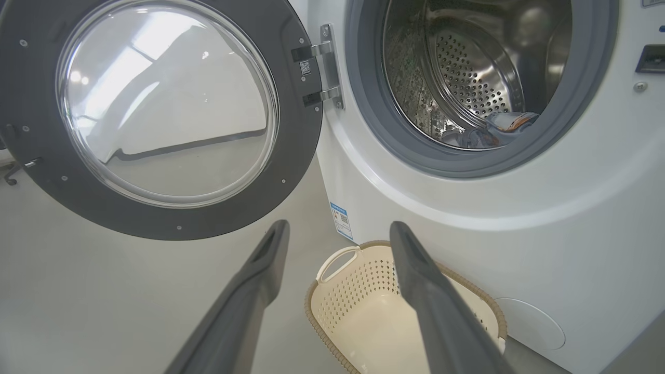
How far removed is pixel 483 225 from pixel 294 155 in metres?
0.328

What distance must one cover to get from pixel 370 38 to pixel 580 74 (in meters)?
0.282

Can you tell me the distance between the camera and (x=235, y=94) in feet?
1.287

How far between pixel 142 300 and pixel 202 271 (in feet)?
0.518

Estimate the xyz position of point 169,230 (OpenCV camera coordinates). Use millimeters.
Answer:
(-273, 78, 435)

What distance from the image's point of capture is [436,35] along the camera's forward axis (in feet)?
1.873

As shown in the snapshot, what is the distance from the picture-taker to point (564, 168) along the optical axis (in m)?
0.261

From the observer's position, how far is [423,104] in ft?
1.872

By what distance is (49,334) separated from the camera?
579 millimetres

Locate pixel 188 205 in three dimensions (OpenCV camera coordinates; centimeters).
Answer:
(-23.7, 3.4, 43.2)

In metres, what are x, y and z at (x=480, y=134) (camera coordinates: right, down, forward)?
(0.275, -0.091, 0.450)

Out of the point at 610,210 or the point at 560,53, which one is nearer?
the point at 610,210

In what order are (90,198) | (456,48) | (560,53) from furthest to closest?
(456,48)
(560,53)
(90,198)

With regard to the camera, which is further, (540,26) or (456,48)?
(456,48)

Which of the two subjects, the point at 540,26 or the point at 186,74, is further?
the point at 540,26

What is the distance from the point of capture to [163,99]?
0.356m

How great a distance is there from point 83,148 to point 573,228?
0.614 m

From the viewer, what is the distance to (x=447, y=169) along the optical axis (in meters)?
0.376

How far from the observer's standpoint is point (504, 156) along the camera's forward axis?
0.995ft

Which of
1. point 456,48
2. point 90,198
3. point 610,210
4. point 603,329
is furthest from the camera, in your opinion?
point 456,48

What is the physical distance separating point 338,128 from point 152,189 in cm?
34.3

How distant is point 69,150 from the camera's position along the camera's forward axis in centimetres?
32.9

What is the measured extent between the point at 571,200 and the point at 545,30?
365 mm
